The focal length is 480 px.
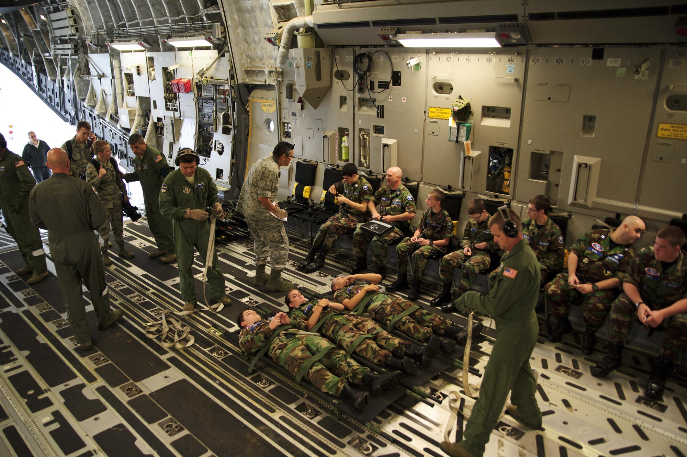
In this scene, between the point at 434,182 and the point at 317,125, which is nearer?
the point at 434,182

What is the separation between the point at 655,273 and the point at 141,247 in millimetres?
6853

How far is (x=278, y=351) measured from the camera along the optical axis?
168 inches

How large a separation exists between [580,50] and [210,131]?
22.4 ft

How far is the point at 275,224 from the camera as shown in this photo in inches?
233

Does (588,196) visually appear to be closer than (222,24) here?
Yes

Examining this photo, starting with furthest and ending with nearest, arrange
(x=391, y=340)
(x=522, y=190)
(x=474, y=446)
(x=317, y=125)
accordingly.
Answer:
(x=317, y=125), (x=522, y=190), (x=391, y=340), (x=474, y=446)

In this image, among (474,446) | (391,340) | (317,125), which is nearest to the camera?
(474,446)

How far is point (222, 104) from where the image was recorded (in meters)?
9.02

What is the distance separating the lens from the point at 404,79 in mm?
6570

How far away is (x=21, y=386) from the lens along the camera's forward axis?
14.3 ft

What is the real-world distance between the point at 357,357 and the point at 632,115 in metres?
3.59

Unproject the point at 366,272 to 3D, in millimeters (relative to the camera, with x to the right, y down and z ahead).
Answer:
(312, 596, 6605)

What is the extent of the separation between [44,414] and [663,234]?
539cm

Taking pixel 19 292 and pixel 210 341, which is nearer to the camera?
pixel 210 341

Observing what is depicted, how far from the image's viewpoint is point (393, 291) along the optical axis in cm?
609

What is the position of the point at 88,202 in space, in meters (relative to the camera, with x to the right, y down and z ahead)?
(-2.47, -0.25, 4.69)

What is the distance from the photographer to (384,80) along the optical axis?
6.80 metres

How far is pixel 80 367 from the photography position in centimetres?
460

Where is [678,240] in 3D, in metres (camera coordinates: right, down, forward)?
(2.81, 0.10, 4.06)

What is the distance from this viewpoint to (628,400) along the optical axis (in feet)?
13.3

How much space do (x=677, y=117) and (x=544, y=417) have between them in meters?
3.03

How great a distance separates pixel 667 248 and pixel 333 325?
9.80ft
